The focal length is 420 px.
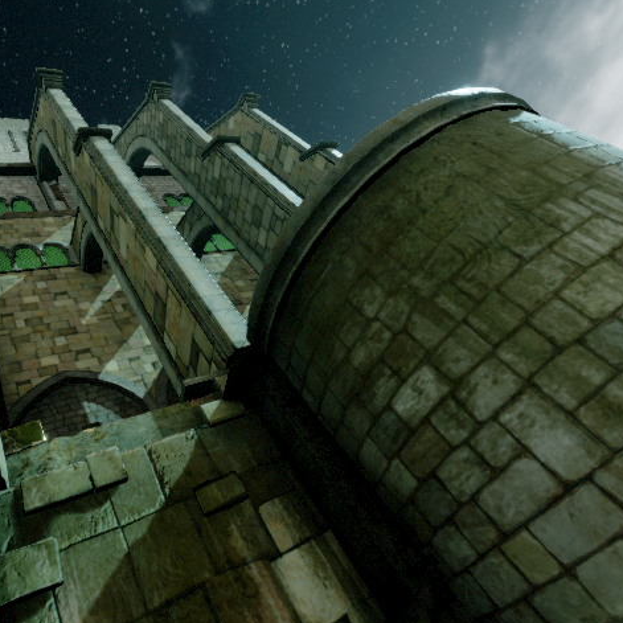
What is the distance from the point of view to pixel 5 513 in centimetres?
401

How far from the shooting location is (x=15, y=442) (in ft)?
15.6

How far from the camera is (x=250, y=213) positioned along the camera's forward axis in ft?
44.1

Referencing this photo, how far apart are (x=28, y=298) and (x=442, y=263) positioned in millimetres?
14480

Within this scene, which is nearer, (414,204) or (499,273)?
(499,273)

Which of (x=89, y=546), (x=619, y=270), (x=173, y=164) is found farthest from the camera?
(x=173, y=164)

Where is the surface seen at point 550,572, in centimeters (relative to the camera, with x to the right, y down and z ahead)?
(185, 204, 336)

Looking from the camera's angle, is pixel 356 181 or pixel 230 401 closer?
pixel 356 181

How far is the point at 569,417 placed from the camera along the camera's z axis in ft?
11.4

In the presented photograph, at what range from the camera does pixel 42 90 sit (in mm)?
15614

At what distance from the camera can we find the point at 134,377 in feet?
40.8

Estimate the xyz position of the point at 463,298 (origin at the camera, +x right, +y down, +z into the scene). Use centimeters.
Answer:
(140, -11, 415)

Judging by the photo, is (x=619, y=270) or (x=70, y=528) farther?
(x=70, y=528)

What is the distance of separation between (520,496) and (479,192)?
290cm

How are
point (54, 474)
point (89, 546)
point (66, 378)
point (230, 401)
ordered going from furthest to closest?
point (66, 378)
point (230, 401)
point (54, 474)
point (89, 546)

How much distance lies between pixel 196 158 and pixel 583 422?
50.4ft

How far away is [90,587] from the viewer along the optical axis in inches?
147

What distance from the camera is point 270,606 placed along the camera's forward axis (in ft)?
13.5

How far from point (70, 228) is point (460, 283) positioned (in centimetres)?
1831

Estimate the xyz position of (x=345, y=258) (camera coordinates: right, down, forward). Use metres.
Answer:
(0.37, -0.59, 4.96)

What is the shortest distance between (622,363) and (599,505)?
42.2 inches

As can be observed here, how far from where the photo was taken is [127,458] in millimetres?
4912

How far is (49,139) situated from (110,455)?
15877 mm
